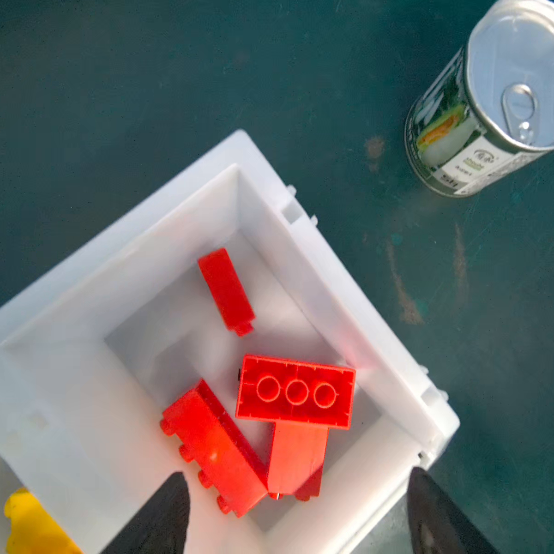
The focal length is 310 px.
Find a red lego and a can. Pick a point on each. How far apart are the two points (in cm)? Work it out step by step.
Red lego: pixel (217, 268), depth: about 17.3 cm
Can: pixel (500, 110), depth: about 15.9 cm
Offset across the image: about 16.6 cm
Depth offset = 17.3 - 15.9 = 1.4 cm
Total distance = sqrt(offset across the image^2 + depth offset^2) = sqrt(16.6^2 + 1.4^2) = 16.7 cm
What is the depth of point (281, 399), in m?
0.17
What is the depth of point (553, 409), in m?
0.22
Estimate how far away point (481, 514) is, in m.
0.21
